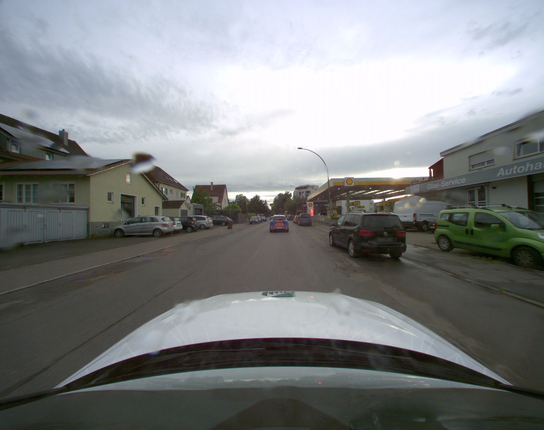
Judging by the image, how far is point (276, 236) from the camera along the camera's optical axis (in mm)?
14999

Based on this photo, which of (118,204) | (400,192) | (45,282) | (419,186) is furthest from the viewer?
(400,192)

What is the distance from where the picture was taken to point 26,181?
14275 millimetres

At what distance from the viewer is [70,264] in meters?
7.05

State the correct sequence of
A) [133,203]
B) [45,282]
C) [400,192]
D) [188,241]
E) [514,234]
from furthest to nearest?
1. [400,192]
2. [133,203]
3. [188,241]
4. [514,234]
5. [45,282]

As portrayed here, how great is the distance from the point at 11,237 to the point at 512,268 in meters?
20.0

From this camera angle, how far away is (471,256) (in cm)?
687

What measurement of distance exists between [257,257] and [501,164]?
19.6m

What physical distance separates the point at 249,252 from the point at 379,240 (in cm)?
497

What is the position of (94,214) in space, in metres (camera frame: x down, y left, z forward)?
(0.06, 12.99, 14.59)

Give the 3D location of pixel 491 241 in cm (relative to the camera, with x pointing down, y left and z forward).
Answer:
(85, -673, 636)

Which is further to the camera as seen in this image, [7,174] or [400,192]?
[400,192]

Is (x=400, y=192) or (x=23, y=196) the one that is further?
(x=400, y=192)

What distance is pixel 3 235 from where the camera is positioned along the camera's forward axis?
32.4 feet

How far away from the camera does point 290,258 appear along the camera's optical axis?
7.16m

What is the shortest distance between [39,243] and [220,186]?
49406 millimetres

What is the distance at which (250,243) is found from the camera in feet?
36.9

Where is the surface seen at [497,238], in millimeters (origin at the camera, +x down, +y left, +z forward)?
(745, -6720, 6156)

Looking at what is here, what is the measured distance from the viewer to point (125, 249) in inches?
397

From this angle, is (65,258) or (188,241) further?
(188,241)

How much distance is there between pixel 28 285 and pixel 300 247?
8640 mm

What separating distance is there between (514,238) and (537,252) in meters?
0.55

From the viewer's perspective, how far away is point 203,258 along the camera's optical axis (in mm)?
7771
